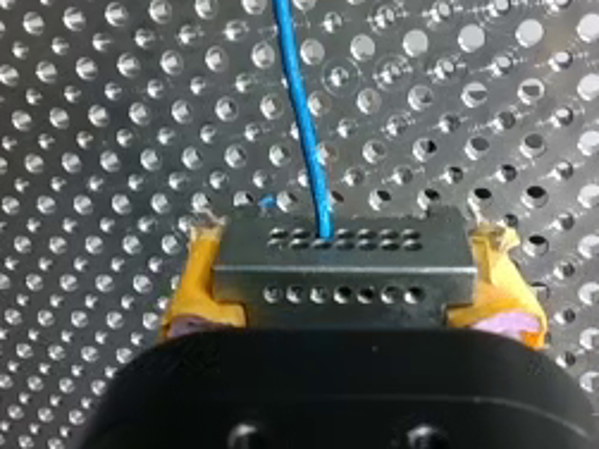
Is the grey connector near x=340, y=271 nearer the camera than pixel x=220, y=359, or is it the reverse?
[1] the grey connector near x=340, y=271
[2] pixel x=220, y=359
[2]

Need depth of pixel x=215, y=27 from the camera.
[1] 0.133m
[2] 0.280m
[2]

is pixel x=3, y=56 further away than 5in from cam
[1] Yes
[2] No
[1]

